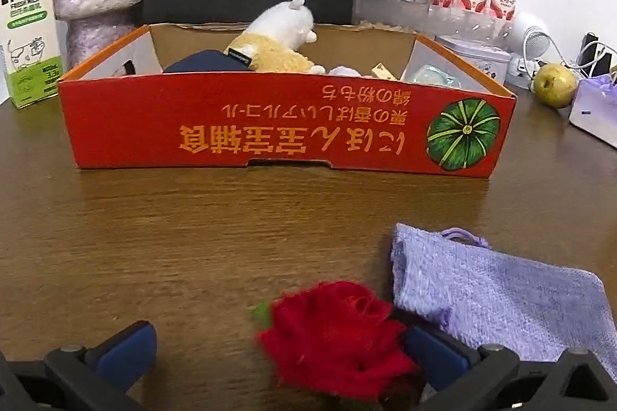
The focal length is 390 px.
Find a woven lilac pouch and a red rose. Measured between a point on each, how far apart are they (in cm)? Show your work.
Woven lilac pouch: at (485, 295), depth ≈ 17.1 cm
Red rose: at (332, 338), depth ≈ 12.9 cm
Difference in the image plane ≈ 8.1 cm
Depth difference = 17.1 - 12.9 = 4.2 cm
Straight-line distance = √(difference in the image plane² + depth difference²) = √(8.1² + 4.2²) = 9.1 cm
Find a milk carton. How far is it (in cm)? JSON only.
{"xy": [24, 15], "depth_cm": 33.4}
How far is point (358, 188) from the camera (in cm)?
26.2
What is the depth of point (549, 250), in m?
0.217
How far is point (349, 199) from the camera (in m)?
0.249
